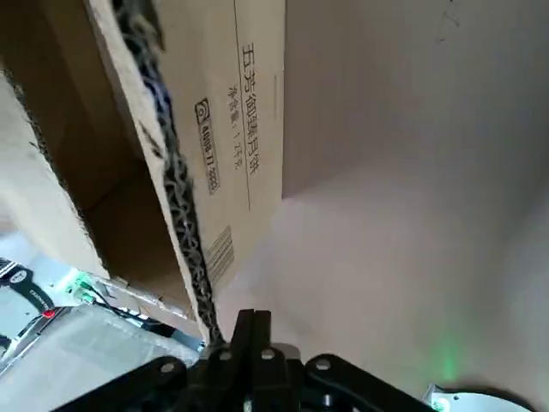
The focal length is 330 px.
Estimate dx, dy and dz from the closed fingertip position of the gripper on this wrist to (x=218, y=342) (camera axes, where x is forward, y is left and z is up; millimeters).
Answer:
(157, 46, -73)

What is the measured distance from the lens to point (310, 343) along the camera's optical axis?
0.68 metres

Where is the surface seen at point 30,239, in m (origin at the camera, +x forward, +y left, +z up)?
(0.360, 0.268, -0.035)

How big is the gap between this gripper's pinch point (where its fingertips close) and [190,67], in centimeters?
15.1

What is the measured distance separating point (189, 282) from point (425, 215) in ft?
0.88

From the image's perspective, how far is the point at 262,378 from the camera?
96mm

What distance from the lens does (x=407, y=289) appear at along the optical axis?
18.25 inches

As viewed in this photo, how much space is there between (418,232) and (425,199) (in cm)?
5.0

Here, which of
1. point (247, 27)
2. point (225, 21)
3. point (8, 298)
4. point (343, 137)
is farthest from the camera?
point (8, 298)

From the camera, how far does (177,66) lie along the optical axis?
187 mm

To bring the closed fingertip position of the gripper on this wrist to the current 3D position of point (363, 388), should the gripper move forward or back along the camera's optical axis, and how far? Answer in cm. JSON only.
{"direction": "back", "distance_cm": 6.5}

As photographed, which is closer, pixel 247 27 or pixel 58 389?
pixel 247 27

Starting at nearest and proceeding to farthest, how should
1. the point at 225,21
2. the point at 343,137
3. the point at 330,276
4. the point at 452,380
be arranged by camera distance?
1. the point at 225,21
2. the point at 343,137
3. the point at 330,276
4. the point at 452,380

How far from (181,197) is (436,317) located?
423mm

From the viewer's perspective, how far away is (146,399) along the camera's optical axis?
0.305 feet

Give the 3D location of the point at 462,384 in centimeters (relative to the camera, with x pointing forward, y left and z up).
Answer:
(55.3, -31.4, -29.7)

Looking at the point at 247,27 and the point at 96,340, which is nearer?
the point at 247,27

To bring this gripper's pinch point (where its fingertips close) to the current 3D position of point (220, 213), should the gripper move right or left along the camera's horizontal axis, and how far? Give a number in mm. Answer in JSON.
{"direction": "left", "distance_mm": 39}

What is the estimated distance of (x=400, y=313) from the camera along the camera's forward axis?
1.651 ft

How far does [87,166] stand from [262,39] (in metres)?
0.27

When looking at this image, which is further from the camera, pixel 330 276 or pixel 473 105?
pixel 330 276

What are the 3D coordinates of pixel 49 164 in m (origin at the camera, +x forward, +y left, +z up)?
(0.247, 0.169, 0.032)

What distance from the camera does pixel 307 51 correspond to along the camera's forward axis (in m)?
0.32

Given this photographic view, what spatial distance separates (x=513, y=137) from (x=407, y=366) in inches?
18.17

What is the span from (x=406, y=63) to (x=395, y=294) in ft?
1.06

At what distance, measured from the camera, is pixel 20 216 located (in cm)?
32.8

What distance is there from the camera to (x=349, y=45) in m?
0.30
